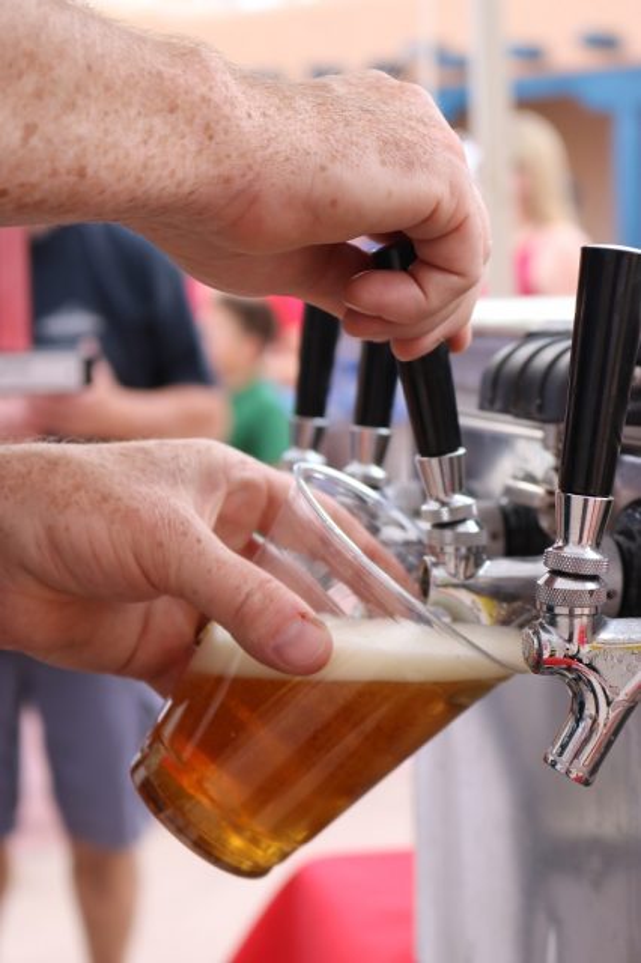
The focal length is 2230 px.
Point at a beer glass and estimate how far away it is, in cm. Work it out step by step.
Position in the image: (325, 719)
Edges: (190, 846), (407, 575)
Apparent size = √((407 - 190)² + (846 - 575)²) = 347 px
Physical size ≈ 11.5 cm
Distance = focal length · physical size / apparent size = 2230 · 11.5 / 347 = 73.9 cm
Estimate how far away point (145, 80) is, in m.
0.672
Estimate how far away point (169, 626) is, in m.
0.885
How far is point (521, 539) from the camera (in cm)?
80.1
